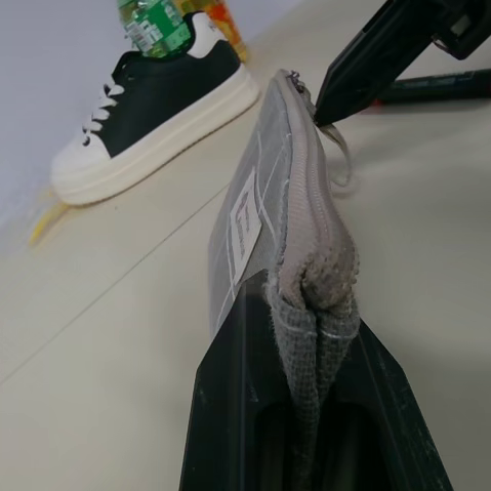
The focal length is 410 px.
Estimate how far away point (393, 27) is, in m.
0.193
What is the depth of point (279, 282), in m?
0.063
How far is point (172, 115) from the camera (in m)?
0.432
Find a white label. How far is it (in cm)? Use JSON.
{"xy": [244, 219], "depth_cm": 14.0}
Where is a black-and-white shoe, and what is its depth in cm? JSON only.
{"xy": [154, 128], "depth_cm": 43.1}
